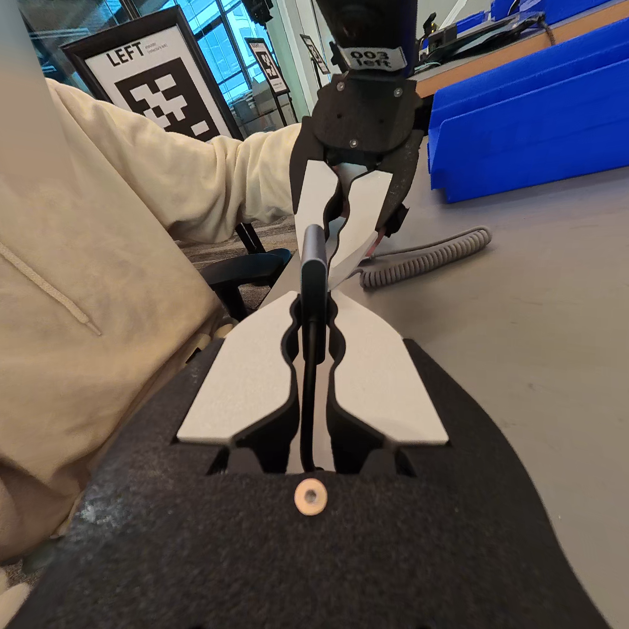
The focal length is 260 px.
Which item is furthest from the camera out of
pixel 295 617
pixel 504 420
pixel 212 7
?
pixel 212 7

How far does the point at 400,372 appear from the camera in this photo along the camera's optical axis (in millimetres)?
80

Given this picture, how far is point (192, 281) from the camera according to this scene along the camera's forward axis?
44.9cm

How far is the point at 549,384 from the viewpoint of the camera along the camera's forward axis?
0.541 ft

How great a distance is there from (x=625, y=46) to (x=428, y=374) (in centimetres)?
58.4

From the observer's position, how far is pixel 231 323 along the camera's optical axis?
53.0 cm

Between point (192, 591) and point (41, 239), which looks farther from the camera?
point (41, 239)

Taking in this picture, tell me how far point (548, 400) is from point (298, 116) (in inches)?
203.20

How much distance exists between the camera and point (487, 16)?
4.546 ft

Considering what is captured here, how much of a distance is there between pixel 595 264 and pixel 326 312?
0.813 feet

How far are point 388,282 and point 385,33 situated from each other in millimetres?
189

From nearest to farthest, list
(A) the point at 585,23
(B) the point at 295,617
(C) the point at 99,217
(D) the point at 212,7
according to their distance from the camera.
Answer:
(B) the point at 295,617, (C) the point at 99,217, (A) the point at 585,23, (D) the point at 212,7

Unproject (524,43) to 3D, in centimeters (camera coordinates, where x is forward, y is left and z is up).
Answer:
(49.3, -39.1, 50.6)

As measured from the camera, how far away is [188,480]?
5.5 centimetres

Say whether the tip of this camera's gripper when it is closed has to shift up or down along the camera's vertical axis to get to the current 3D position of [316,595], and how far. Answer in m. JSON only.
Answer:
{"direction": "down", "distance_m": 0.051}

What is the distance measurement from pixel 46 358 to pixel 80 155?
0.254 metres

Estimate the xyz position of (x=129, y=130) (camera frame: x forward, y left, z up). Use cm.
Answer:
(37.8, 26.5, 26.3)

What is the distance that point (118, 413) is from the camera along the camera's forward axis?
324 mm

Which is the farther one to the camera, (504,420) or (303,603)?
(504,420)

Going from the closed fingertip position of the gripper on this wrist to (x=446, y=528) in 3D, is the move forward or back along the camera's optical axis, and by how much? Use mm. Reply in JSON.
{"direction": "back", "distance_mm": 98}

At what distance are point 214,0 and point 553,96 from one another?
18.057 ft

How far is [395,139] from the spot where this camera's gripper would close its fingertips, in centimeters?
12.8

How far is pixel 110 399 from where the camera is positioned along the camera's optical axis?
0.315m

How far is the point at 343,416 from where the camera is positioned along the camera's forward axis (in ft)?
0.226

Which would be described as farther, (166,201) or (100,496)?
(166,201)

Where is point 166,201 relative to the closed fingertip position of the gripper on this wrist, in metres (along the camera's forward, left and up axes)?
(0.273, 0.233, 0.169)

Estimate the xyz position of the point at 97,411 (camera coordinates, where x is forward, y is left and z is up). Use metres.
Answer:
(0.306, 0.252, -0.113)
